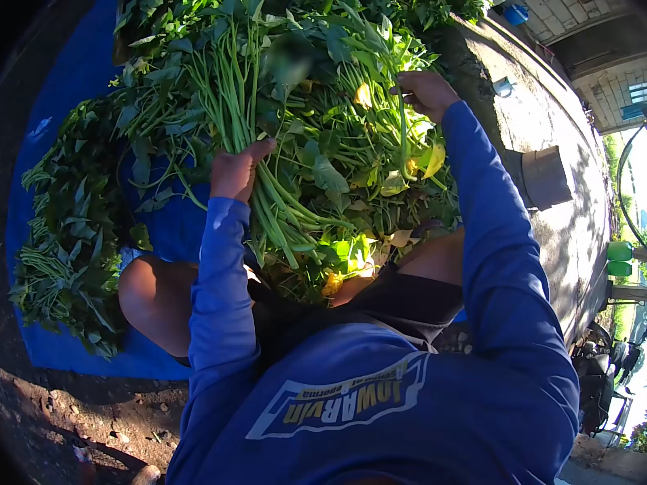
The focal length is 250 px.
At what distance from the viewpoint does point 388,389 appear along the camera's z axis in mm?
226

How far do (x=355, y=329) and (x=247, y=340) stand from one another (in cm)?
16.3

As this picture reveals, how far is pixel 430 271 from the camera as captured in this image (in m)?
0.475

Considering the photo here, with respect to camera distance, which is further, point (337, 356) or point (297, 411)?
point (337, 356)

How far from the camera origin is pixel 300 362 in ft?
0.994

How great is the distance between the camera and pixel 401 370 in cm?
26.1

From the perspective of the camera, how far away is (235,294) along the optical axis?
0.317 metres

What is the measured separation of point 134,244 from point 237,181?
0.618 meters

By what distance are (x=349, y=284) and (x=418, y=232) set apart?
0.323m

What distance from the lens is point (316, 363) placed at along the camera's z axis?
0.303m

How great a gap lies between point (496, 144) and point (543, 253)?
1.809ft

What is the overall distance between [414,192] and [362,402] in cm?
65.0

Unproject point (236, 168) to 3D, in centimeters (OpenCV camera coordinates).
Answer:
(-11.7, -9.9, 31.1)

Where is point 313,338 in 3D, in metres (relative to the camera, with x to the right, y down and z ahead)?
(-0.016, 0.140, 0.345)

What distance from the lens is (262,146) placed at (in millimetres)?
336

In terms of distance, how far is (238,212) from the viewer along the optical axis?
12.53 inches

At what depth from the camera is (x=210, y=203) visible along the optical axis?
12.21 inches

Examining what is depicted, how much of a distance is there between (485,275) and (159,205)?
2.769 feet

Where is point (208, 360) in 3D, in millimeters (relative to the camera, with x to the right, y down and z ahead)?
(-160, 161, 289)
